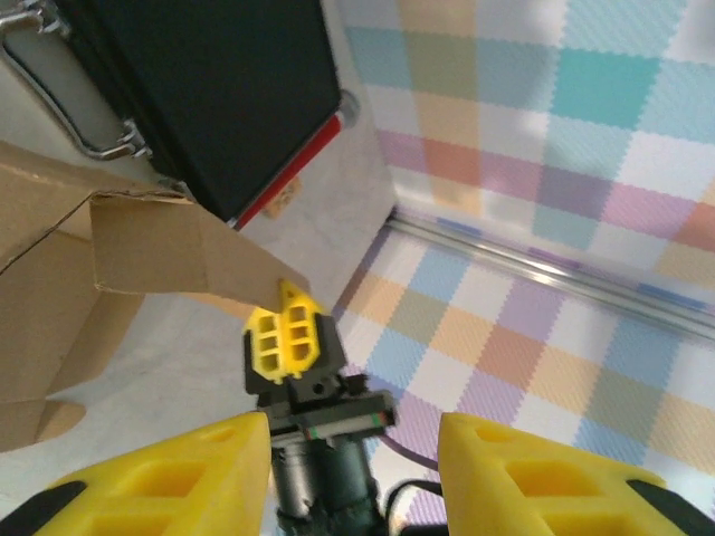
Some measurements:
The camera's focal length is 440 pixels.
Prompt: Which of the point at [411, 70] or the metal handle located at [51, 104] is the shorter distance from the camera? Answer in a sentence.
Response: Between the point at [411, 70] and the metal handle located at [51, 104], the one more in the foreground is the metal handle located at [51, 104].

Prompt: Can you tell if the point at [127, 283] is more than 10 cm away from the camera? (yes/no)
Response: yes

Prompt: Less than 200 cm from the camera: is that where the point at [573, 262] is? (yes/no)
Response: yes

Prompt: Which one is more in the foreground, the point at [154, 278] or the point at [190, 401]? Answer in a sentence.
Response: Comparing the point at [154, 278] with the point at [190, 401], the nearer to the camera is the point at [154, 278].

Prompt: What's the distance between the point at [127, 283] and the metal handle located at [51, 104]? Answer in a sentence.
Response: The point at [127, 283] and the metal handle located at [51, 104] are 21.5 cm apart.

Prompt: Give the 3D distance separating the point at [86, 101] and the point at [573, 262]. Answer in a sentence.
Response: distance from the point at [86, 101] to the point at [573, 262] is roughly 71.7 cm

